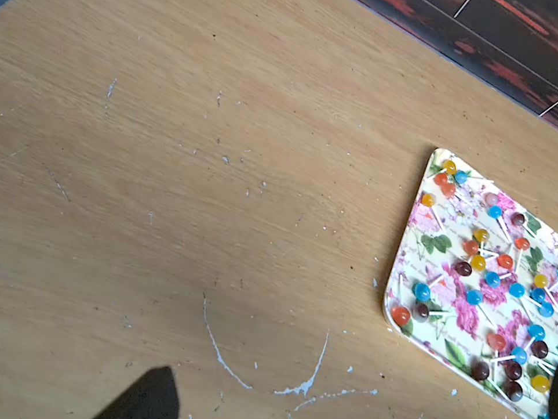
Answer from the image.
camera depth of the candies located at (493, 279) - 14.4 in
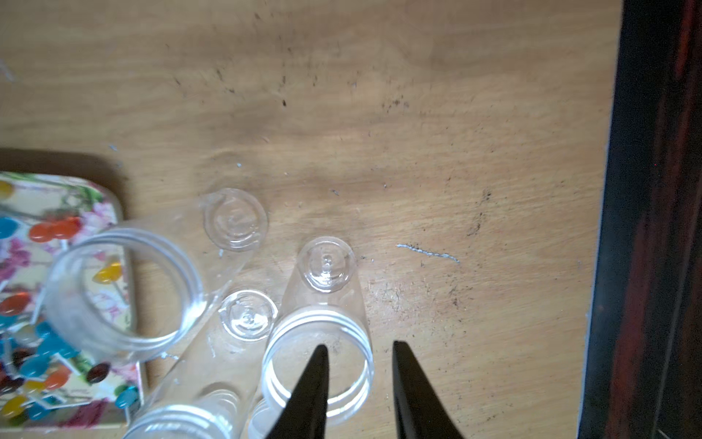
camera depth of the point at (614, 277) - 10.1 in
